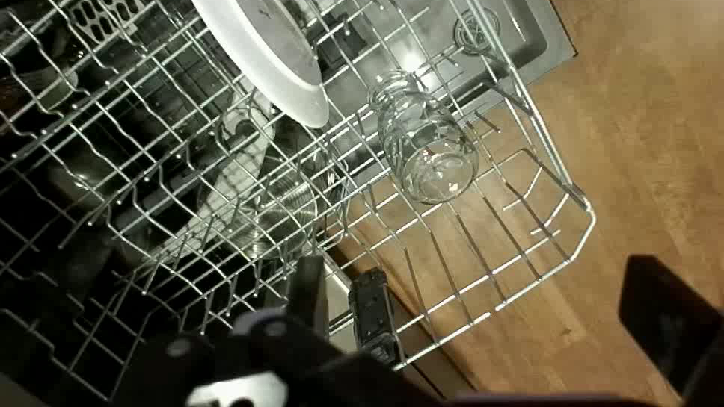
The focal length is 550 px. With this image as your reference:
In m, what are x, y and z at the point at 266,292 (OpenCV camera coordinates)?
(-0.128, 0.120, 0.733)

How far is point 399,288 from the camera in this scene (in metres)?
1.434

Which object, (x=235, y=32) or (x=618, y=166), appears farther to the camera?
(x=618, y=166)

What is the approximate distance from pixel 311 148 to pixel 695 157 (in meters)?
1.119

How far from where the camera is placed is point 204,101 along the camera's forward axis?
2.084 feet

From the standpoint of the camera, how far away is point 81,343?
607 millimetres

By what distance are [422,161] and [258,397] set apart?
0.397 meters

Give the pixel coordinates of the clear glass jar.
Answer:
[428, 140]

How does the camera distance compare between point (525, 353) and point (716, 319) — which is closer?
point (716, 319)

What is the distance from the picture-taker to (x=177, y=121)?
0.610m

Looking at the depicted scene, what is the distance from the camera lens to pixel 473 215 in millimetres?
1363

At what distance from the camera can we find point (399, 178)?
1.675ft

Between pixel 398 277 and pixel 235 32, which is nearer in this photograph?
pixel 235 32

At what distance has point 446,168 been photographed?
496mm

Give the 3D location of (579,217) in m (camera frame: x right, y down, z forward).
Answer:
(0.546, 0.036, 1.365)

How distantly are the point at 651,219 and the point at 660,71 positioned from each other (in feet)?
1.272

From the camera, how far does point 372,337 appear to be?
0.608 meters

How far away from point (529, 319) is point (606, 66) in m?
0.708
